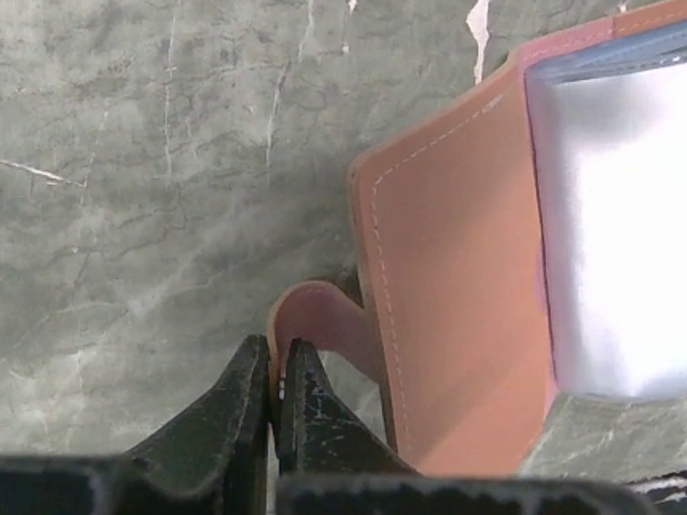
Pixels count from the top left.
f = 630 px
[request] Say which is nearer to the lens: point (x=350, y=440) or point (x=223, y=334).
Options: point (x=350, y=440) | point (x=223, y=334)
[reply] point (x=350, y=440)
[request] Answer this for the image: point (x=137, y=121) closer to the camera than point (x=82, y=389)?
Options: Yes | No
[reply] Yes
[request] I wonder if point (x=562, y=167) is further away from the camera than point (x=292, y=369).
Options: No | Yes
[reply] Yes
